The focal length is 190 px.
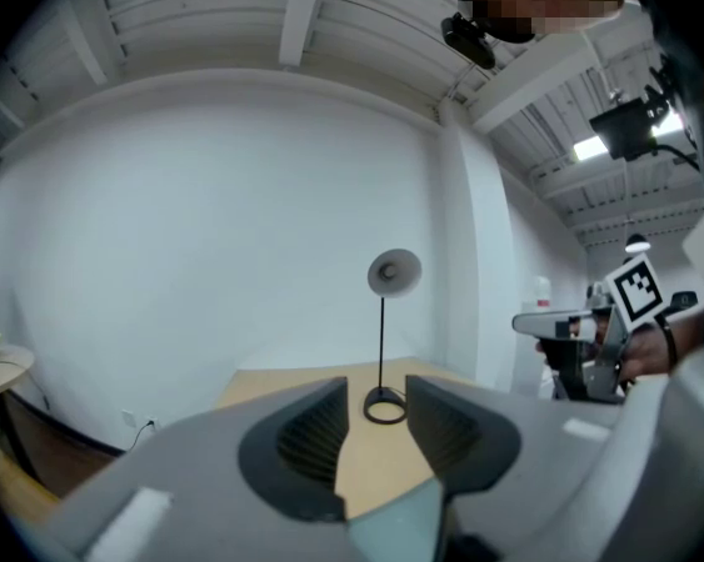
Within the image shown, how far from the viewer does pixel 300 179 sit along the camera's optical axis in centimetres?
90.2

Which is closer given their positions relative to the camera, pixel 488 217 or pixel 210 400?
pixel 210 400

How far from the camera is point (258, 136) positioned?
0.83m

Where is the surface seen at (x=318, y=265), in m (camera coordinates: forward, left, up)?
(0.913, 0.166, 0.077)

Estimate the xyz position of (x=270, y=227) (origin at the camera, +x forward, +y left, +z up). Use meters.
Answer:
(0.849, 0.389, 0.255)

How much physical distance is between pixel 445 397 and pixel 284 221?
94.4 cm

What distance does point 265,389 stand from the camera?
0.62m

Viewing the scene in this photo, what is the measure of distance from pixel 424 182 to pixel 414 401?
1.38 meters

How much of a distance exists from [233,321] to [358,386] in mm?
618

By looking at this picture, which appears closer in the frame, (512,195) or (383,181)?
(383,181)

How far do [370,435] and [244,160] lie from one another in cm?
126.4

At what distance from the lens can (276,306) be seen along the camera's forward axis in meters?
0.84

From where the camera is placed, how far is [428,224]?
1.14 metres

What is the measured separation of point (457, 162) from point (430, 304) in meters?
1.02

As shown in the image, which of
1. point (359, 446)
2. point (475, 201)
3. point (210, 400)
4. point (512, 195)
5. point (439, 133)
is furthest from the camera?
point (512, 195)

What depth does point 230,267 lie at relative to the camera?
78.1 cm

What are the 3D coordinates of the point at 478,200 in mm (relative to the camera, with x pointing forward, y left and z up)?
(1020, -811, 532)

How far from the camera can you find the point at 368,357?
3.133 ft

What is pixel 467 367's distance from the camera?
3.123 ft

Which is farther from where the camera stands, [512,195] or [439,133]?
[512,195]

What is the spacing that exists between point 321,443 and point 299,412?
0.102 ft

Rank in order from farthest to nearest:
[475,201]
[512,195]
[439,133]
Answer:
[512,195] > [439,133] > [475,201]

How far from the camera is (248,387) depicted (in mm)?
612
